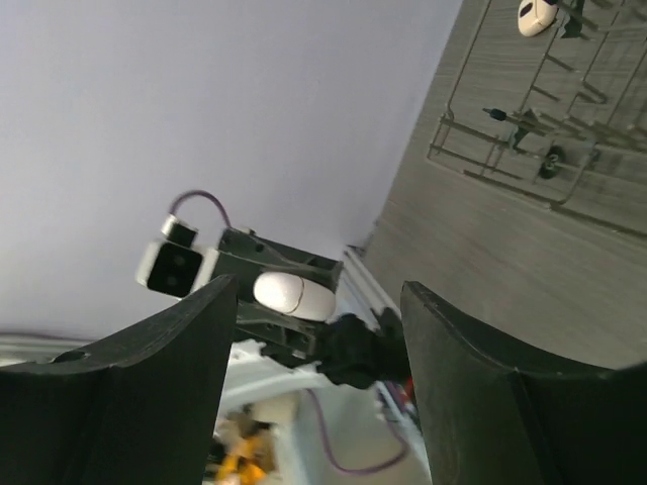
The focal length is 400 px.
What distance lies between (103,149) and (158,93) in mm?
125

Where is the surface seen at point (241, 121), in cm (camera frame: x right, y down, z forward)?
(-14.3, -20.5, 67.4)

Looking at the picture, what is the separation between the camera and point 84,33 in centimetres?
55.6

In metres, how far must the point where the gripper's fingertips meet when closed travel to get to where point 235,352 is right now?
0.339

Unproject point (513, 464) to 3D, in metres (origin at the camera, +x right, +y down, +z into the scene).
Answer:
(0.032, 0.037, 0.066)

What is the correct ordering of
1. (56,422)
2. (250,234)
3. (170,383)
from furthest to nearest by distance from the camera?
(250,234) > (170,383) > (56,422)

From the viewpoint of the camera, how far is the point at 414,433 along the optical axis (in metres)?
0.553

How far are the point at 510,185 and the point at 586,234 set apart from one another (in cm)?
10.4

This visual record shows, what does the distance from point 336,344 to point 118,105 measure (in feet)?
1.601

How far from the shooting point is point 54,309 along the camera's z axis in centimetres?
71.5

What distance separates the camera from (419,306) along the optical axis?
0.119 m

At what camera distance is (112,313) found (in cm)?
75.3

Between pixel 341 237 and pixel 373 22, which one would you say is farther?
pixel 341 237

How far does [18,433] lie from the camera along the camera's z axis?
0.158 feet

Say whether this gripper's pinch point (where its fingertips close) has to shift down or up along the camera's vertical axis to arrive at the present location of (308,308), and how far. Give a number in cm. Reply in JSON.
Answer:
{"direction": "down", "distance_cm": 2.0}

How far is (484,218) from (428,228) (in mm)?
114

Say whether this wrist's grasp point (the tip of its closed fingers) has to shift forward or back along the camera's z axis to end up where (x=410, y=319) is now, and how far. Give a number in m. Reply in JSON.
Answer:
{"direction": "back", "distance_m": 0.019}

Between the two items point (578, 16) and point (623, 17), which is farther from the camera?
point (623, 17)

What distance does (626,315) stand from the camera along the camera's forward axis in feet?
1.110

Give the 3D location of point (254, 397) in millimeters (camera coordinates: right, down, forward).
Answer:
(-97, 212, 538)

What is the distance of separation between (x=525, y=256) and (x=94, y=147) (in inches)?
25.16

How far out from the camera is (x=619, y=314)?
13.56 inches

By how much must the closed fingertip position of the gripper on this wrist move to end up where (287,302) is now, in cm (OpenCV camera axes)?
(-1.8, 1.6, 7.4)

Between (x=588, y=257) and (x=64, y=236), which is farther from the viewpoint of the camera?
(x=64, y=236)

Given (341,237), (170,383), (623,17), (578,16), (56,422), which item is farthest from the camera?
(341,237)

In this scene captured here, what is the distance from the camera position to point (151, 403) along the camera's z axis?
0.251ft
